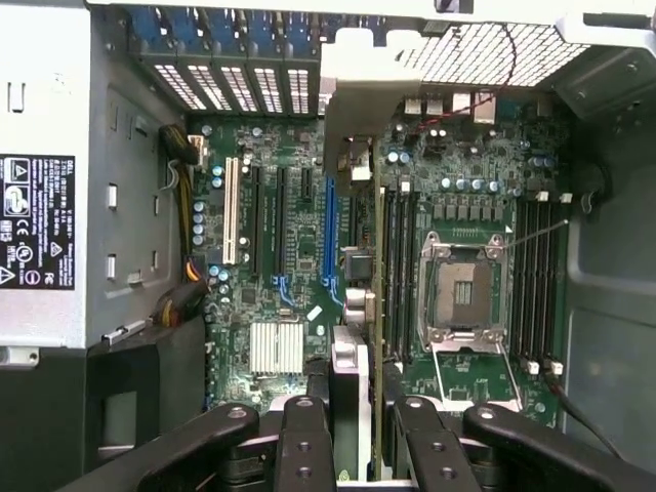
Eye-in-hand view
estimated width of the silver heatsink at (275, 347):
1.7 in
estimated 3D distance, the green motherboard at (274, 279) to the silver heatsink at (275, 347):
2.3 in
